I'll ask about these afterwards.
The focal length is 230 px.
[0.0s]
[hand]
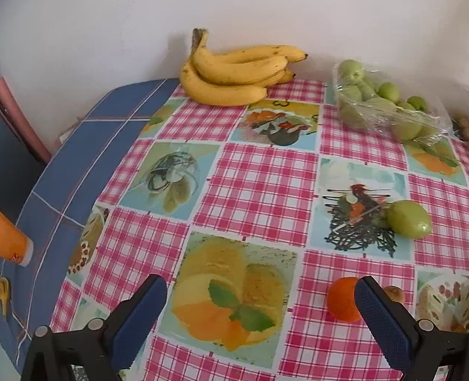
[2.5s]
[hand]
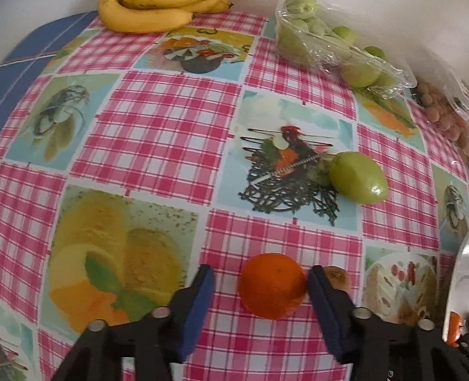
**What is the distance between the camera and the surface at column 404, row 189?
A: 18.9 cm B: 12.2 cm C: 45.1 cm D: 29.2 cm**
A

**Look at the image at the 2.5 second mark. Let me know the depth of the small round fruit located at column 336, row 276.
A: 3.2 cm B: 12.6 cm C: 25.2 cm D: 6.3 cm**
B

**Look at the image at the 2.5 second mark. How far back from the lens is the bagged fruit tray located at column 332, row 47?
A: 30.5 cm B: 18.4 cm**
B

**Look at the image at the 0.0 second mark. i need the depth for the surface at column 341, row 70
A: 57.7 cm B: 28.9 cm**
B

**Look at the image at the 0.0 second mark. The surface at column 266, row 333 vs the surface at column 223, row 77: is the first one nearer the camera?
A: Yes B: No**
A

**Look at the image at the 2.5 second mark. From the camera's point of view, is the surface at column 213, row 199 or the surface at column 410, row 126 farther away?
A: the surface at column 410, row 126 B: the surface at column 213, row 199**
A

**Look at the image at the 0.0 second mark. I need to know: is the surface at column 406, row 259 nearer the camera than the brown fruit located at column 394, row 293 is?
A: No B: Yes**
A

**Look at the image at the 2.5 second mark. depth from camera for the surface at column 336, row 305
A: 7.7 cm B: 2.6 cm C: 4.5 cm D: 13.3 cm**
A

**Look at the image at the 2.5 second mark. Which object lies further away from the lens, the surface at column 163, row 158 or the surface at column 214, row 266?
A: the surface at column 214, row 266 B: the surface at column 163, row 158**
B

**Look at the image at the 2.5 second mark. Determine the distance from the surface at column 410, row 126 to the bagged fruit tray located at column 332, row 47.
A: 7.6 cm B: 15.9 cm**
B

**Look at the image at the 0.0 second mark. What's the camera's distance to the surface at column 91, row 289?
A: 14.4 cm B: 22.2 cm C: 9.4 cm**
B

